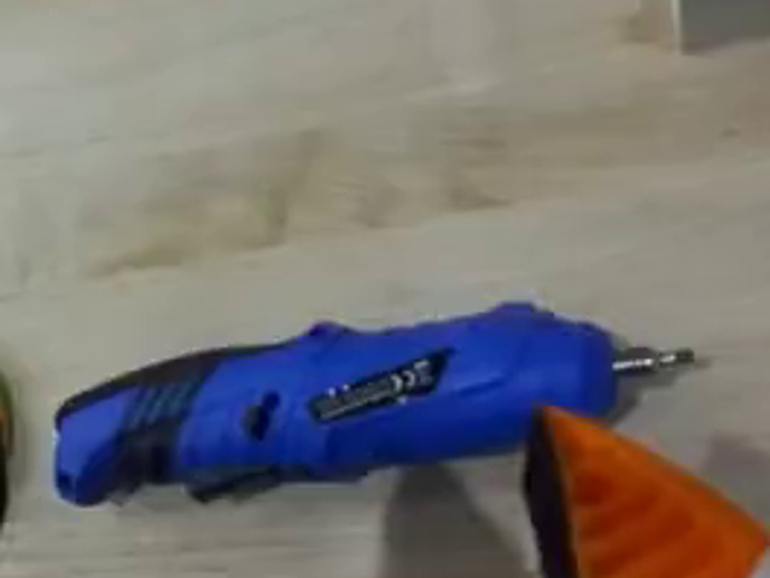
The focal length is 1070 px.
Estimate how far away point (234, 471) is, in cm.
37.5
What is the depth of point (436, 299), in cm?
38.9
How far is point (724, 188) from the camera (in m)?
0.36
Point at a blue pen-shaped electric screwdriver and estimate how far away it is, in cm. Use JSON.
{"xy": [339, 404], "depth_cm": 35.1}
